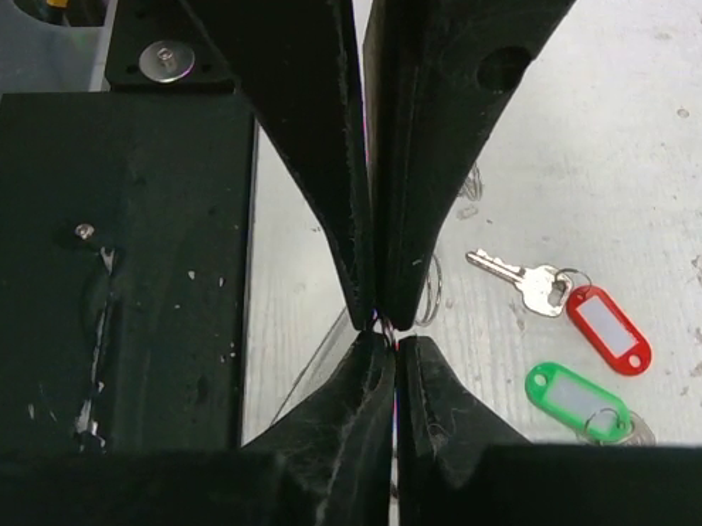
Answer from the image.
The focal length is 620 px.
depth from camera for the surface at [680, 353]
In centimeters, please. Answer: Its depth is about 27.7 centimeters.
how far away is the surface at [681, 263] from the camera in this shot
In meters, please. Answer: I'd estimate 0.297 meters.
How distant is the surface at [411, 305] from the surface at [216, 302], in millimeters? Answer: I get 178 millimeters.
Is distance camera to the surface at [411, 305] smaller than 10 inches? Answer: yes
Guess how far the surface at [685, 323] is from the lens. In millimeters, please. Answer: Roughly 283 millimeters from the viewpoint.
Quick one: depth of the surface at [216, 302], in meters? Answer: I'd estimate 0.297 meters.
